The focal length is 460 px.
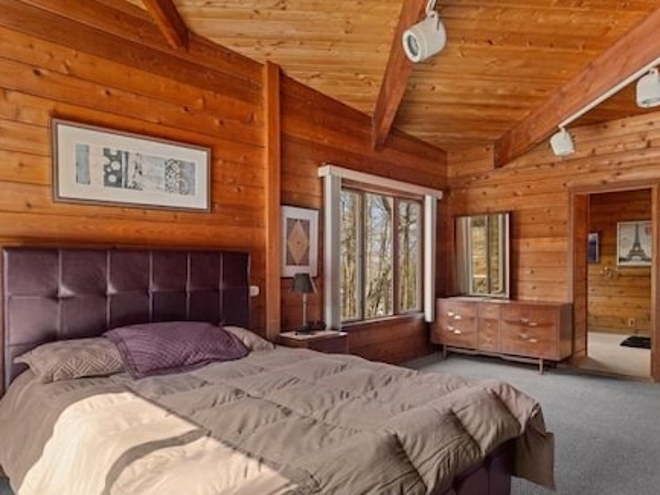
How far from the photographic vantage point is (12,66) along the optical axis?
2716mm

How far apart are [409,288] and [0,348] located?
13.6 ft

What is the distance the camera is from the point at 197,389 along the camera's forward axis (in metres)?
2.10

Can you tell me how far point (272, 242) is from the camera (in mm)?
3920

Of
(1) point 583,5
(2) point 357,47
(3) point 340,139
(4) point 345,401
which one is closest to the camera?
(4) point 345,401

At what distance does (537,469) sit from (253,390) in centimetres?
132

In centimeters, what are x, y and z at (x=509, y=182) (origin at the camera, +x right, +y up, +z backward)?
(220, 79, -567)

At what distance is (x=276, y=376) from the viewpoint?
2275 millimetres

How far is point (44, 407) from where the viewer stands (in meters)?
1.98

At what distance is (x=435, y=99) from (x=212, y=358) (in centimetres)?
318

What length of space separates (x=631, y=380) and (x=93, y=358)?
16.2 ft

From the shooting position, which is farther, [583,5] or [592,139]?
[592,139]

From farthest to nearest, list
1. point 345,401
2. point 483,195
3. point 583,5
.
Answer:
point 483,195
point 583,5
point 345,401

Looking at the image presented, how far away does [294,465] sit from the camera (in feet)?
4.22

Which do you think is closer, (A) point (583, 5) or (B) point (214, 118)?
(A) point (583, 5)

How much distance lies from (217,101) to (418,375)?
8.54 ft

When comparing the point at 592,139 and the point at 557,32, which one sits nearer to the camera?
the point at 557,32

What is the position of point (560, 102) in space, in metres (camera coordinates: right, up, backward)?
(2.04, 1.27, -4.13)

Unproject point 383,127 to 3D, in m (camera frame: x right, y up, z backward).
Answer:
(0.52, 1.17, -4.58)

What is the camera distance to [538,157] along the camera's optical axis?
5.45 m

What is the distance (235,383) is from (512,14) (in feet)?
9.30

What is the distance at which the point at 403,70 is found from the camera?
340 cm

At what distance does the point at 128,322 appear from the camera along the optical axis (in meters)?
2.92
